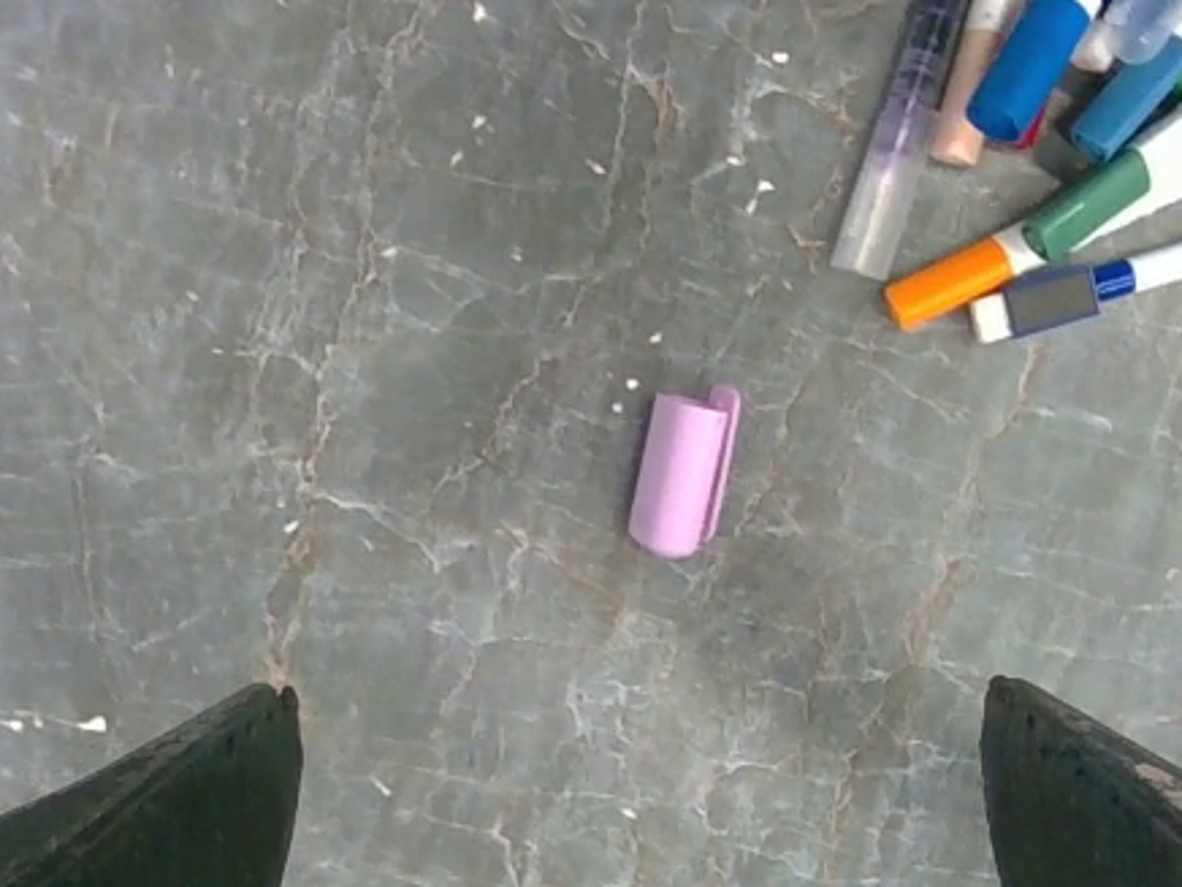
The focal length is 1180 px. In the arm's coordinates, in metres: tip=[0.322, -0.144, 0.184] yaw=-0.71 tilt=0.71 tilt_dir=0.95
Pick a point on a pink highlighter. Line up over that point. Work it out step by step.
Pink highlighter: pixel (692, 424)
Where the gripper would land: (689, 525)
Gap right in the image ≈ 0.001 m
Gap up in the image ≈ 0.025 m
Image right, in the arm's axes = (cos(yaw), sin(yaw)) = (cos(-0.71), sin(-0.71)) = (0.758, -0.652)
Image up, in the arm's axes = (-sin(yaw), cos(yaw)) = (0.652, 0.758)
Move = gap right * image right + gap up * image up = 0.001 * (0.758, -0.652) + 0.025 * (0.652, 0.758) = (0.017, 0.018) m
New position = tip + move = (0.322, -0.144) + (0.017, 0.018) = (0.339, -0.126) m
Distance to move = sqrt(0.017^2 + 0.018^2) = 0.025 m
Lined up before the move (within 0.02 m)? 0.025 >= 0.02, so no
